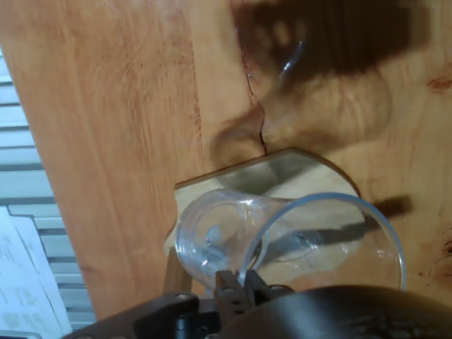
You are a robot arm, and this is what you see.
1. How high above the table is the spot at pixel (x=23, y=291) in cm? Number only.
0.0
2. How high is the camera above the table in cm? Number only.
35.6
